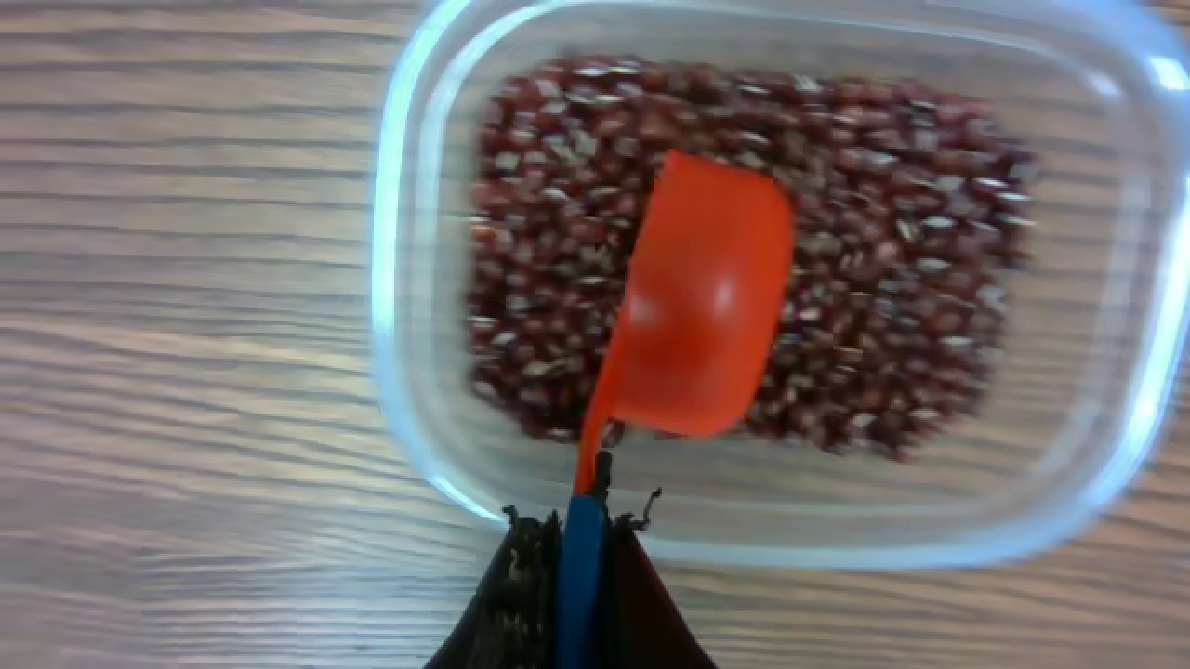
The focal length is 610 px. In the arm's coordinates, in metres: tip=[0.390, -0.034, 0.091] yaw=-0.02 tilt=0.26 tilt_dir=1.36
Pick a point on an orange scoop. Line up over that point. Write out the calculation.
Orange scoop: at (713, 257)
Going straight down, the gripper lands at: (577, 417)
Error right in the image ≈ 0.024 m
Error up in the image ≈ 0.045 m
Image right, in the arm's axes = (cos(yaw), sin(yaw)) = (cos(-0.02), sin(-0.02)) = (1.000, -0.020)
Image up, in the arm's axes = (-sin(yaw), cos(yaw)) = (0.020, 1.000)
Move = error right × image right + error up × image up = 0.024 × (1.000, -0.020) + 0.045 × (0.020, 1.000) = (0.025, 0.045) m
Goal = tip + move = (0.390, -0.034) + (0.025, 0.045) = (0.415, 0.011) m
Distance to move = √(0.025² + 0.045²) = 0.051 m
Lined up before moving (within 0.02 m)? 0.051 ≥ 0.02, so no
